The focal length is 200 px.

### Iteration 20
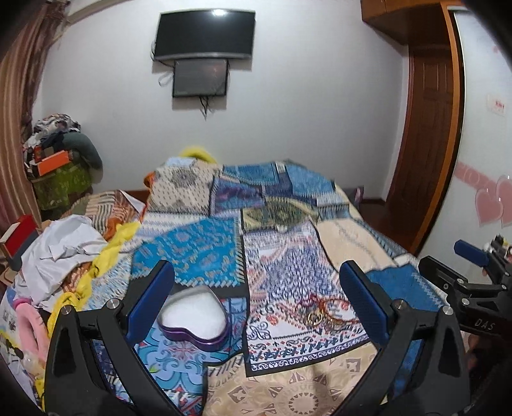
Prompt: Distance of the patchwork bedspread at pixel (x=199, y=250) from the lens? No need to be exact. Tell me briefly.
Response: Approximately 15 inches.

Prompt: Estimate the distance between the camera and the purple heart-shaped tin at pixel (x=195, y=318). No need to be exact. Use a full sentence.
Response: The camera is 9 inches from the purple heart-shaped tin at pixel (x=195, y=318).

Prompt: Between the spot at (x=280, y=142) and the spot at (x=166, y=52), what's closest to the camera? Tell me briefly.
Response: The spot at (x=166, y=52) is closer to the camera.

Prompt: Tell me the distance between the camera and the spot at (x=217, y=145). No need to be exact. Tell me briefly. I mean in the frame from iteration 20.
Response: I'd say 58 inches.


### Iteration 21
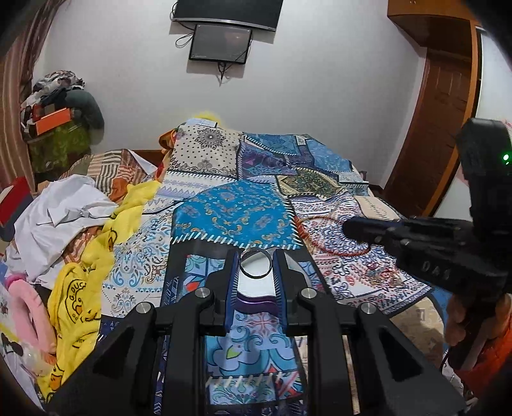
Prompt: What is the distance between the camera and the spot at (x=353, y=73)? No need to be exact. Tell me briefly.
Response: It's 51 inches away.

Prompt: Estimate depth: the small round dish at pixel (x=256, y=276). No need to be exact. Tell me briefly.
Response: 9 inches.


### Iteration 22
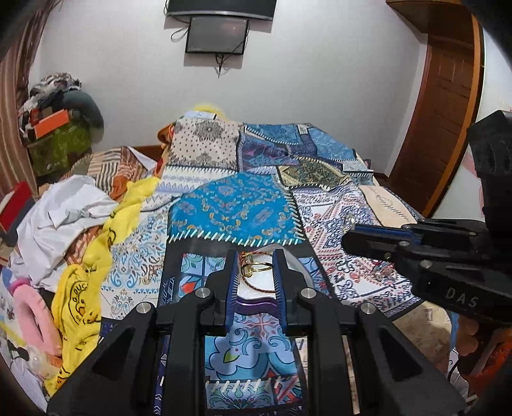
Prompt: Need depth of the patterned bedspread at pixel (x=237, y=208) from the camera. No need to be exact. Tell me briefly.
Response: Maybe 14 inches.

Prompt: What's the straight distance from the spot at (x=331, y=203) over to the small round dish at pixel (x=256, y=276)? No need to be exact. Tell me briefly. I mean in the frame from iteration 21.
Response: It's about 11 inches.

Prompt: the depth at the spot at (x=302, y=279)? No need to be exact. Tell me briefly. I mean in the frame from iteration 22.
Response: About 4 inches from the camera.

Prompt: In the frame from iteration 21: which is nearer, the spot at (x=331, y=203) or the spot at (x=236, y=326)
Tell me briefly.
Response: The spot at (x=236, y=326) sits closer.

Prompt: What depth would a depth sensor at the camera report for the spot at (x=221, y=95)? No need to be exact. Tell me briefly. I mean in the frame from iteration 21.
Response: Around 50 inches.

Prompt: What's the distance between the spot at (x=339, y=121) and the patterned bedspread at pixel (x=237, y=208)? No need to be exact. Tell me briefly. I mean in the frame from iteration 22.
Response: roughly 65 inches

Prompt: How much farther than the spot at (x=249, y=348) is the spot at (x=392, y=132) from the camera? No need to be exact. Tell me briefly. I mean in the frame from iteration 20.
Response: About 59 inches.

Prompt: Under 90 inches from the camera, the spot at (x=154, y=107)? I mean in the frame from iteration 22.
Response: Yes

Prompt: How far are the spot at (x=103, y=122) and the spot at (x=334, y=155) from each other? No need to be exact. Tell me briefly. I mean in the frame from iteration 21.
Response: It comes to 65 inches.

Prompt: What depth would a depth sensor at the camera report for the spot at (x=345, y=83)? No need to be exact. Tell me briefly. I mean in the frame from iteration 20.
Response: 54 inches from the camera.

